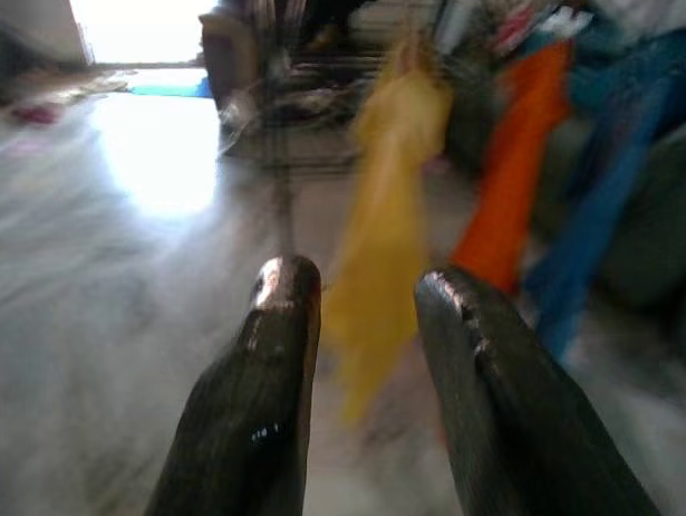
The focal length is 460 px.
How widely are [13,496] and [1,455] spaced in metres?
0.09

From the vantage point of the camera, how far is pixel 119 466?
0.86 meters

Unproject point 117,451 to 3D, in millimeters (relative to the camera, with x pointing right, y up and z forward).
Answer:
(-435, -374, 875)

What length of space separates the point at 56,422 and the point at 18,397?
11.1 centimetres

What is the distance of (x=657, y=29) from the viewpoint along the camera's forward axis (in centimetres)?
98.5

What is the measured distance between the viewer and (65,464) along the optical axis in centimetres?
85.5

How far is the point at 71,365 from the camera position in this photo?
3.286ft

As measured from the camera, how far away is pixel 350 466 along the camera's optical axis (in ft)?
2.90

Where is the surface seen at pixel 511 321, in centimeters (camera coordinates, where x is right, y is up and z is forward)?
(2.6, -1.0, 7.0)

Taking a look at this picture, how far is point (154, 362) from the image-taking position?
1023 millimetres

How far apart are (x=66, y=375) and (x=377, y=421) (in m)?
0.68

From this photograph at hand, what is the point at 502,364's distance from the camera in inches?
2.52

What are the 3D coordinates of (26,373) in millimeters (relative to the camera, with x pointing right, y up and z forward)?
(-684, -249, 978)

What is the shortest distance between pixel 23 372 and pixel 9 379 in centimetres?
2.7

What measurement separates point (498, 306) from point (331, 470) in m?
0.90

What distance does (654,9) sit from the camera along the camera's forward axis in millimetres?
988

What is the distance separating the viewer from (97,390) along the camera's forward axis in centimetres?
96.0
